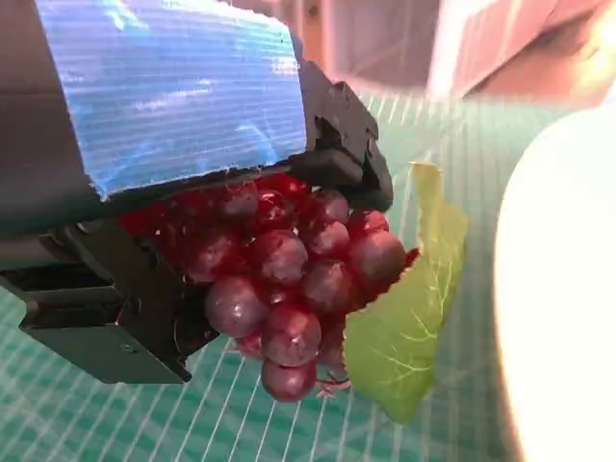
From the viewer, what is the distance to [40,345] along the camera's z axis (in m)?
0.175

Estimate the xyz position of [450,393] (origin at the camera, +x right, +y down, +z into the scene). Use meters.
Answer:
(0.056, 0.061, 0.144)

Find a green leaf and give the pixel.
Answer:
[409,319]

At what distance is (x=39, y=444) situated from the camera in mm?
144

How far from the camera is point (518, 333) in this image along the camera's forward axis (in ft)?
0.326

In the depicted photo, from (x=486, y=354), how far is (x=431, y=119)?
19.9 centimetres

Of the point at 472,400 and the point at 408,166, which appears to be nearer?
the point at 472,400

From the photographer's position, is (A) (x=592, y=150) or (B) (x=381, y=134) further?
(B) (x=381, y=134)

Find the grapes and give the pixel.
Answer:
(290, 274)

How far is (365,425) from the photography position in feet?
0.454

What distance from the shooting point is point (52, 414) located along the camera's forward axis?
0.151 meters

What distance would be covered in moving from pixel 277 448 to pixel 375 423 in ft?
0.121

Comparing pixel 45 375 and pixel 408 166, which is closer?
pixel 45 375

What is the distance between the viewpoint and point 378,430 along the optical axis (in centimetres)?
13.7

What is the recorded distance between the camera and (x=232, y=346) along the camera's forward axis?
16.6 centimetres

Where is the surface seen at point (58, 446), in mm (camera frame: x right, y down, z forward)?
(-95, 81, 143)

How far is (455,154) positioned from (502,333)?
7.40 inches

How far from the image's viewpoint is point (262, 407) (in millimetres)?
146

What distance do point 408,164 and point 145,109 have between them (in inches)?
8.85
